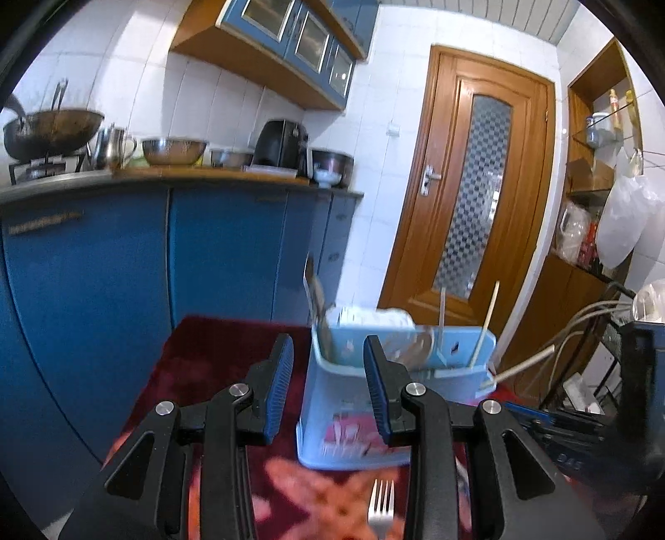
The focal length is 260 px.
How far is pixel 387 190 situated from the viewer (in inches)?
58.63

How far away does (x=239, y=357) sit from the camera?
13.58 inches

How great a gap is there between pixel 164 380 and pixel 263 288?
0.66 metres

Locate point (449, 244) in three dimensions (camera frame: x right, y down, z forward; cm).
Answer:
(71.2, -20.0, 142.5)

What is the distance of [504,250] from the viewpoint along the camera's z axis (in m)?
1.28

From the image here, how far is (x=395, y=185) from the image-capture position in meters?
1.46

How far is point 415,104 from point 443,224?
78.7cm

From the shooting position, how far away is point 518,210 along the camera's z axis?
118.6cm

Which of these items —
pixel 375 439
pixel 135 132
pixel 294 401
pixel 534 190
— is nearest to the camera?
pixel 375 439

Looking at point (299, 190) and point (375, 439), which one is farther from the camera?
point (299, 190)

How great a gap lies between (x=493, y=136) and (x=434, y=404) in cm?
167.2

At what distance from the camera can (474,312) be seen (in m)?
1.45

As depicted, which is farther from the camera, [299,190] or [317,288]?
[299,190]

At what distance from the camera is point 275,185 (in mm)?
775

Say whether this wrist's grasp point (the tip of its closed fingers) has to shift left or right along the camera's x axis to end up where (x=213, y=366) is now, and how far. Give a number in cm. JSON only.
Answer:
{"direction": "left", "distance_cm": 16.3}

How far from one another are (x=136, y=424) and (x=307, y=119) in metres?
1.85

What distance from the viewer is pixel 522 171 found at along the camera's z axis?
1.11 m

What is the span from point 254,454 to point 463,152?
64.04 inches

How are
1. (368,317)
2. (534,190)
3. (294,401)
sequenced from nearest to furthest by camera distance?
1. (294,401)
2. (368,317)
3. (534,190)

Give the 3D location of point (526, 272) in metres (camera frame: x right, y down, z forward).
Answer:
(1.196, -0.029, 1.240)

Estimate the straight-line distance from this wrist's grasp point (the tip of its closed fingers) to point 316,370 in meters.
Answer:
0.05

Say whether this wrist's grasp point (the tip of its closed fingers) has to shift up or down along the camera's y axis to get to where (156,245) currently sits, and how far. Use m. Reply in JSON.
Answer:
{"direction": "up", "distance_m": 0.102}

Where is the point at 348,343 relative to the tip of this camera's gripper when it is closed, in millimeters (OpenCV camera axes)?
(16, 25, 93)

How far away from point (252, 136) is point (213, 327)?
121.6cm

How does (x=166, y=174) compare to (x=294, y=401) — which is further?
(x=166, y=174)

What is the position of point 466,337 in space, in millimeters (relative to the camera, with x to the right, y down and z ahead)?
(148, 66, 246)

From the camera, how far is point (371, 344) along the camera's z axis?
0.11m
